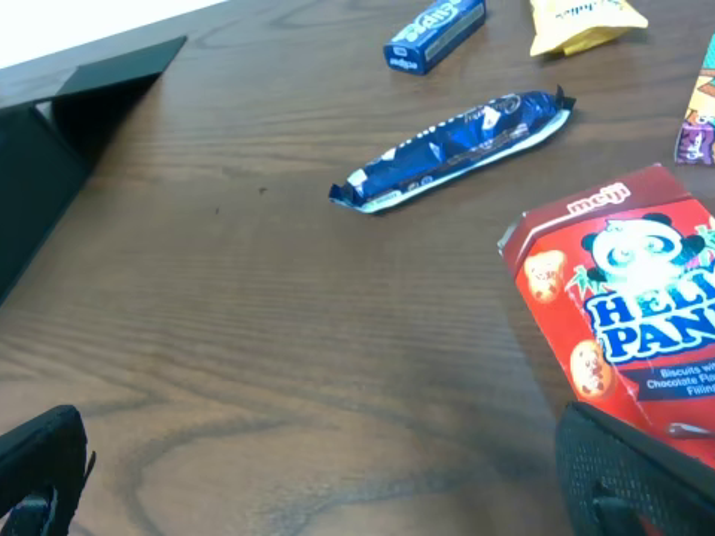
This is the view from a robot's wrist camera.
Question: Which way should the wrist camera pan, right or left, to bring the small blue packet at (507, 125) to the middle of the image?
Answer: right

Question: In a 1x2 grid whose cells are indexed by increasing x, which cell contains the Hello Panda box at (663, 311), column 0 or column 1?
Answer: column 1

